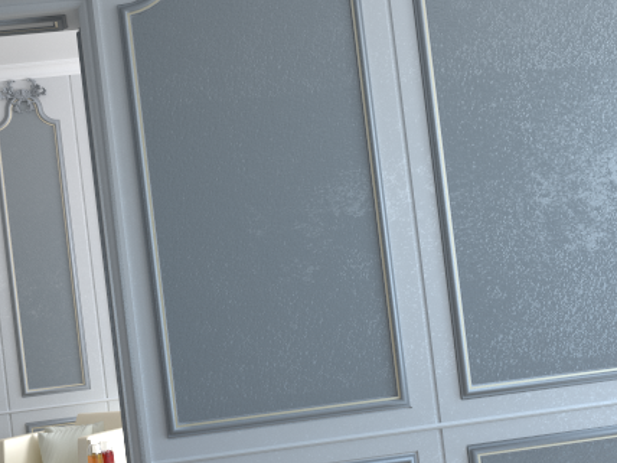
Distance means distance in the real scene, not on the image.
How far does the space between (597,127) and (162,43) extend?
1.53 metres

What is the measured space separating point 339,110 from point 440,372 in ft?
3.13

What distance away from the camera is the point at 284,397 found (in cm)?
425

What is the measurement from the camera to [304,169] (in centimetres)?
431

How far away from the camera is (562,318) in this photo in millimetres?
4416

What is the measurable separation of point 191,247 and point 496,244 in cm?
105

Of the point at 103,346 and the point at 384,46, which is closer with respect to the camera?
the point at 384,46

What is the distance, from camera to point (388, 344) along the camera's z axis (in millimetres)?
4319

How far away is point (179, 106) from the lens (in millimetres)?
4263

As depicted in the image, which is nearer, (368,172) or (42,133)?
(368,172)

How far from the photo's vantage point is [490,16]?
4.45 meters

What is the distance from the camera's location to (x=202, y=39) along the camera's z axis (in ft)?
14.1

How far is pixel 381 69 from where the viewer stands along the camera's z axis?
4377 mm

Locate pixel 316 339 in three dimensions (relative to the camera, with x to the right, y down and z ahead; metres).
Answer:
(0.03, 0.36, 4.28)

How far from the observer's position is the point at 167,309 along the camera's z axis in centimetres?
421

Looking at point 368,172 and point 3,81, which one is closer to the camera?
point 368,172

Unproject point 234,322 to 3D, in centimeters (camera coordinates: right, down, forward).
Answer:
(-25, 30, 424)

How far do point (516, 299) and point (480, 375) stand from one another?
0.95 feet

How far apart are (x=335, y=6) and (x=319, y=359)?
1197mm

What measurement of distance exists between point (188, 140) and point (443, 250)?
94 cm

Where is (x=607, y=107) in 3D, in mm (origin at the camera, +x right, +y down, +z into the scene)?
(1038, -429, 4491)
